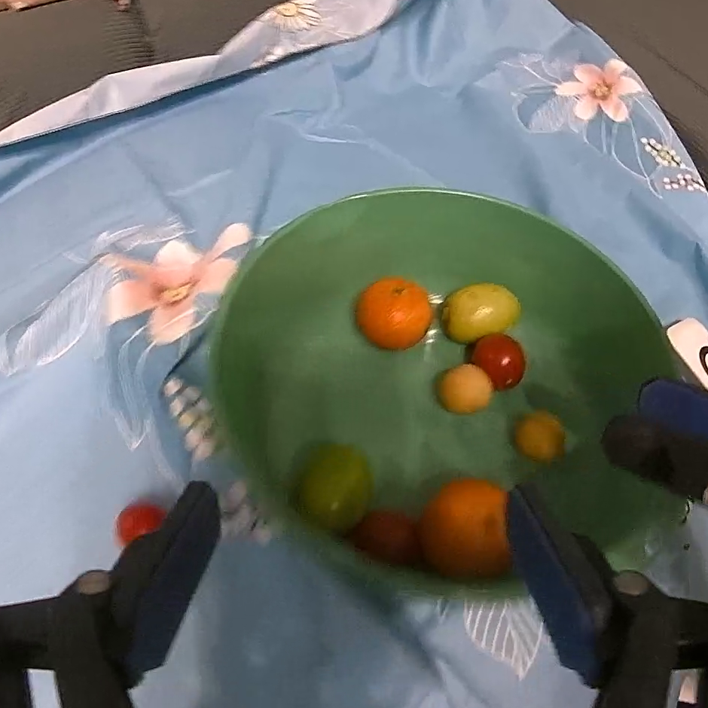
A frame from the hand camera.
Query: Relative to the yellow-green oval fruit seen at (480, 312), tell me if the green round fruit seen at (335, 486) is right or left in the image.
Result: left
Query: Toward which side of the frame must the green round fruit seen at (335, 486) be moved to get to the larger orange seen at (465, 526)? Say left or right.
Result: right
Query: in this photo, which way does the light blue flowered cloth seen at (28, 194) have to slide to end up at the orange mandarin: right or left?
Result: right
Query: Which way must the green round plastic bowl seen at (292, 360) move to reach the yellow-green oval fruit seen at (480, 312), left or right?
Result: right
